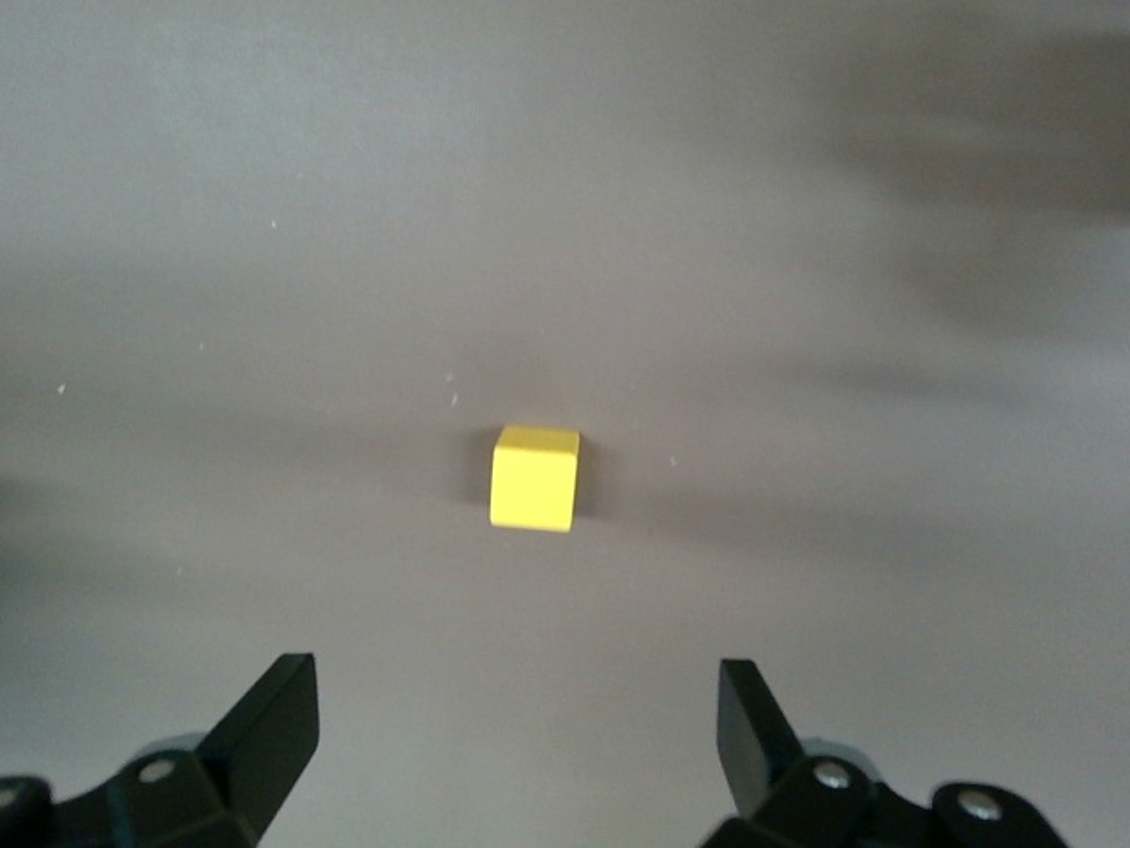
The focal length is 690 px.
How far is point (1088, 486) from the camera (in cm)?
44.9
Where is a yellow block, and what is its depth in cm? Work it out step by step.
Position in the image: (535, 458)
Opposite edges: (530, 529), (538, 428)
Apparent size = √((538 - 530)² + (529 - 428)²) = 101 px
True size ≈ 6.5 cm
Distance = focal length × true size / apparent size = 690 × 6.5 / 101 = 44.4 cm
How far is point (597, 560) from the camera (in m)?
0.482
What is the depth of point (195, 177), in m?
0.418
